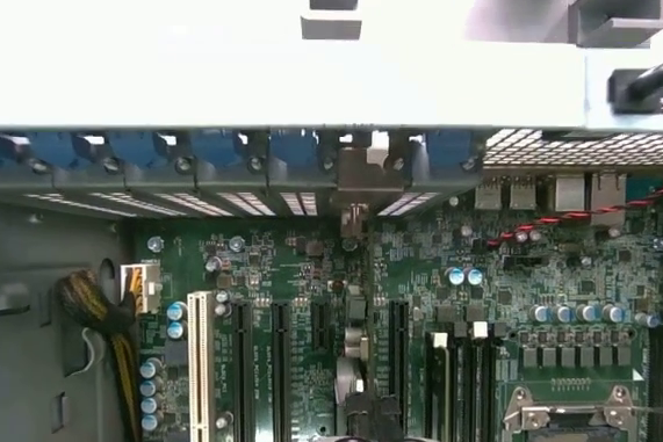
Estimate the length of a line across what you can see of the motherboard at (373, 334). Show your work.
Actual size ≈ 27.4 cm
Endpoints: (139, 328), (648, 341)
Size in the image = √((648 − 139)² + (341 − 328)²) = 509 px
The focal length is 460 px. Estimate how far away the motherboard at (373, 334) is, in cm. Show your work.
Depth = focal length × actual size ÷ size in the image = 460 × 27.4 ÷ 509 = 24.8 cm
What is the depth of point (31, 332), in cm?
16.3
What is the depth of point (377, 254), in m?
0.241
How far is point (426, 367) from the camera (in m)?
0.242
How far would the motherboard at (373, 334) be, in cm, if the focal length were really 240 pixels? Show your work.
Depth = focal length × actual size ÷ size in the image = 240 × 27.4 ÷ 509 = 12.9 cm
